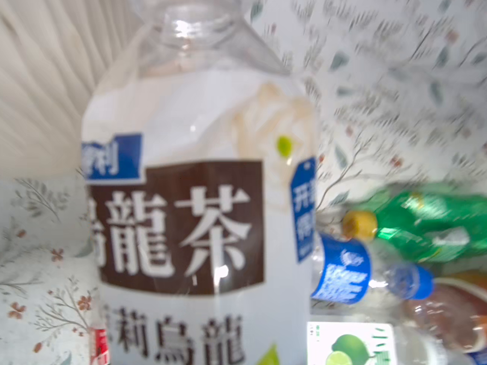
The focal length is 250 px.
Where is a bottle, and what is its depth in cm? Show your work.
Location: (439, 226)
Edges: (435, 189), (436, 261)
Span in the image = sqrt((436 - 435)^2 + (261 - 189)^2) = 72 px
Real span: about 6.7 cm
Depth = focal length * real span / span in the image = 250 * 6.7 / 72 = 23.3 cm
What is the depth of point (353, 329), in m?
0.211
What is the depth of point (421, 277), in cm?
21.9
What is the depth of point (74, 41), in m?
0.141
